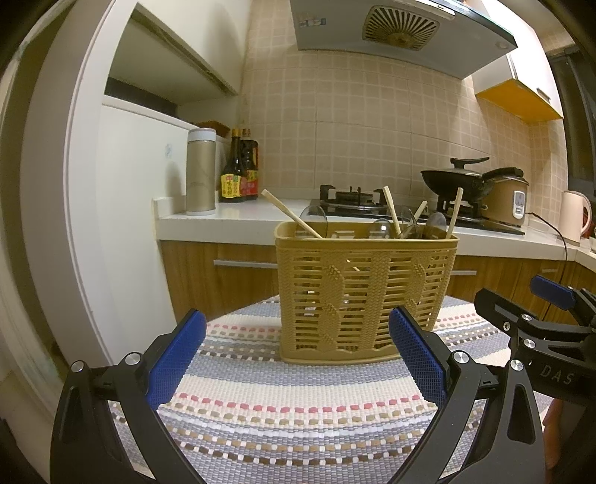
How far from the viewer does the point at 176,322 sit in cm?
55.1

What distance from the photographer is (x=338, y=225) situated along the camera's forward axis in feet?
0.85

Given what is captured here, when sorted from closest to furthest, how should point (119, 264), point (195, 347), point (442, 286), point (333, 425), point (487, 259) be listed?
point (195, 347) → point (333, 425) → point (442, 286) → point (119, 264) → point (487, 259)

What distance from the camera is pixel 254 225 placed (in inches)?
17.48

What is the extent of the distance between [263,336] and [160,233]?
1.190 feet

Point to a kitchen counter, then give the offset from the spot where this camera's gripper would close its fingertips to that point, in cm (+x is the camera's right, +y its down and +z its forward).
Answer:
(242, 220), offset (-10.9, -8.8, 31.3)

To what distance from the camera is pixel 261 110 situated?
2.984 ft

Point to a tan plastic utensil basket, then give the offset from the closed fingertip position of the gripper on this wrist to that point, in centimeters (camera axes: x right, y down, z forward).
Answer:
(363,294), offset (6.2, 0.9, 7.4)

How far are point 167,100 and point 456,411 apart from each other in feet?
4.14

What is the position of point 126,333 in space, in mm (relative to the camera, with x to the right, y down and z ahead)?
(-349, 175, 345)

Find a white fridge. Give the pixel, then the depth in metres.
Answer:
[123, 223], 0.353 metres

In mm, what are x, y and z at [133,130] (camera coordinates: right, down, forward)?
(-337, -241, 336)

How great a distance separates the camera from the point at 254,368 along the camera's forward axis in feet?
0.74

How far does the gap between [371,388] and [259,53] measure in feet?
4.26

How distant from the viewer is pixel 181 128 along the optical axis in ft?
1.69

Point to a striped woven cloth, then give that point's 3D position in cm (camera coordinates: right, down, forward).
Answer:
(298, 410), at (0.1, 15.1, 17.4)

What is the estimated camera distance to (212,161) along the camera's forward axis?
0.48 meters

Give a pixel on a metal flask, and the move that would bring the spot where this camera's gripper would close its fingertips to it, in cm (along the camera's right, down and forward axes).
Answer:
(201, 171), offset (-21.7, -20.5, 33.7)

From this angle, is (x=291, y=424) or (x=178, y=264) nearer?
(x=291, y=424)

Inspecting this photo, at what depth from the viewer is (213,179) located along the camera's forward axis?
0.50 meters

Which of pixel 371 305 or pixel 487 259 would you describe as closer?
pixel 371 305

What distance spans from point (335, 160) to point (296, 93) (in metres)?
0.37

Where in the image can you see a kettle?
(576,216)
